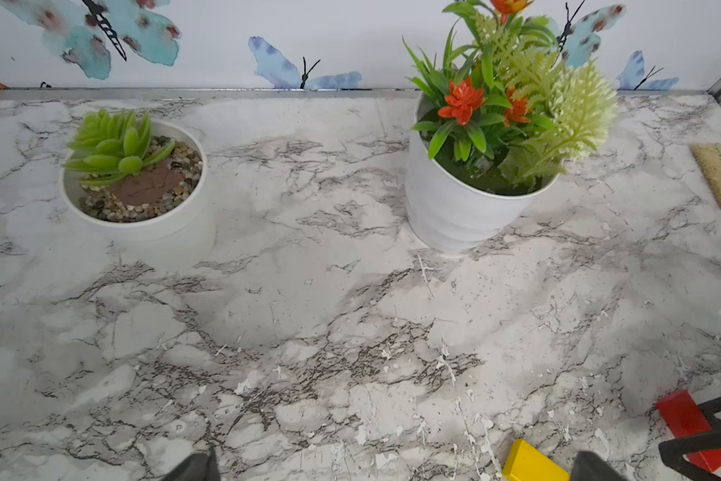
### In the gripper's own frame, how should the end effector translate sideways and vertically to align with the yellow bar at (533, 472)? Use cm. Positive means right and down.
11.7, 18.1

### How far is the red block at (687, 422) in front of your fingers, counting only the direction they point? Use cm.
15.5

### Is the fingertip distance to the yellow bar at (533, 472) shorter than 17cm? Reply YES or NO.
NO

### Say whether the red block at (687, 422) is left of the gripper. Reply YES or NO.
NO

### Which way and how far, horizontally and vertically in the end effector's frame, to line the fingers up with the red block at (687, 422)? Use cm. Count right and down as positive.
25.8, 16.6

